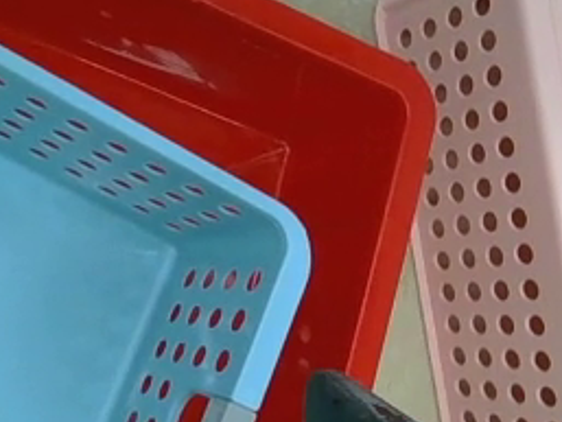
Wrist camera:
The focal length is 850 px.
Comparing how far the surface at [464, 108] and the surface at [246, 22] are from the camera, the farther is the surface at [464, 108].
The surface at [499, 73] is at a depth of 15 inches.
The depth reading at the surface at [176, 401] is 12 inches.
